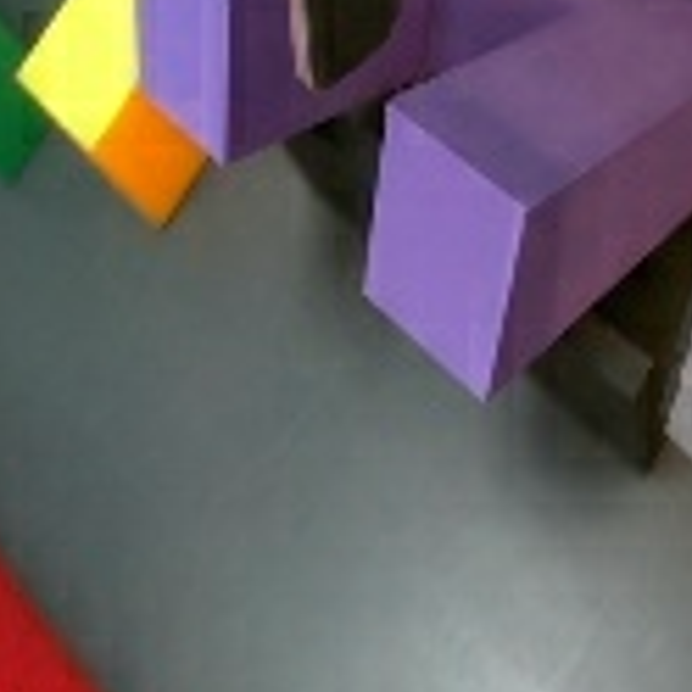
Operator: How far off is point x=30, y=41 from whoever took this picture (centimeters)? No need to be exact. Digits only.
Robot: 33
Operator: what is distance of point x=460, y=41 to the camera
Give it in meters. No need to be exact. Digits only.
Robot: 0.21
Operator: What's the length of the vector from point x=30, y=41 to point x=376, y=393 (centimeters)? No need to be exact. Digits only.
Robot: 17
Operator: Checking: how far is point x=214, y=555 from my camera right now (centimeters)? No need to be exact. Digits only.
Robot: 24
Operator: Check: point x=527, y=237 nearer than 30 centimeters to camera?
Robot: yes
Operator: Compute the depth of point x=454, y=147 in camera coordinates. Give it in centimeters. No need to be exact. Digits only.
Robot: 14
